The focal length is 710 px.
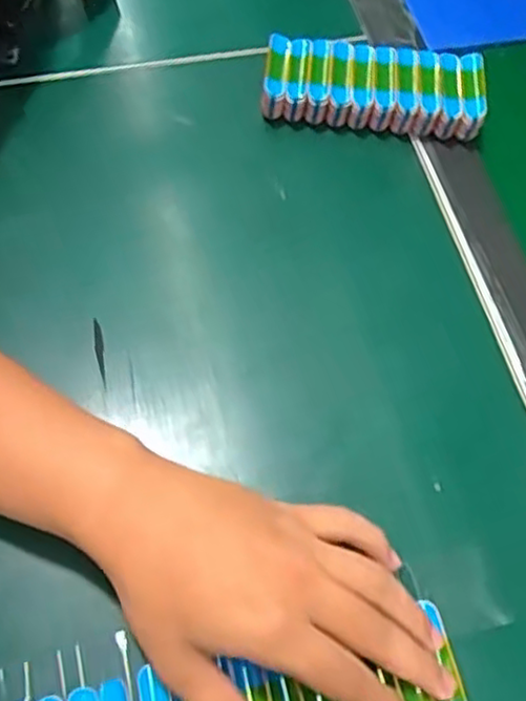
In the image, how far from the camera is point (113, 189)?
0.477 meters

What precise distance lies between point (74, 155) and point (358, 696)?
0.374m

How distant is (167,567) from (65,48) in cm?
40.0

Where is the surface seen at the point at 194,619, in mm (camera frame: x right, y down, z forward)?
(-31, 120, 325)

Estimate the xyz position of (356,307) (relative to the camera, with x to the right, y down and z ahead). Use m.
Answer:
(0.058, -0.027, 0.441)

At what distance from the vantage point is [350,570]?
1.134 ft

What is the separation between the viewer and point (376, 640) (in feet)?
1.126

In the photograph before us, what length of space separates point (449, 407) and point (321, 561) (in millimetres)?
134

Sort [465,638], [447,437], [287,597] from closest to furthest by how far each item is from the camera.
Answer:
1. [287,597]
2. [465,638]
3. [447,437]

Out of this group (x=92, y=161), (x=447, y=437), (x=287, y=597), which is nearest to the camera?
(x=287, y=597)

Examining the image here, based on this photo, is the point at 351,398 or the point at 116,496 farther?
the point at 351,398

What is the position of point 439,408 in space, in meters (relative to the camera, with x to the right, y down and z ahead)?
(0.103, 0.033, 0.425)

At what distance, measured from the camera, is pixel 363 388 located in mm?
424

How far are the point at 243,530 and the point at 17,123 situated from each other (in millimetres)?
341

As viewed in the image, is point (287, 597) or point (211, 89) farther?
point (211, 89)

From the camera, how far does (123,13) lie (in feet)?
1.877

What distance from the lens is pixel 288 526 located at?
34.9 cm

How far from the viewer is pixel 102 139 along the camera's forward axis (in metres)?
0.492

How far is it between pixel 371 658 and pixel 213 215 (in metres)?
0.279

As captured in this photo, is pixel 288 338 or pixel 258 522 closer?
pixel 258 522

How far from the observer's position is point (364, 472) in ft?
1.328

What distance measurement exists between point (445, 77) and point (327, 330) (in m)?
0.217

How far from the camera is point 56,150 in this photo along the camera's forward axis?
1.601 feet
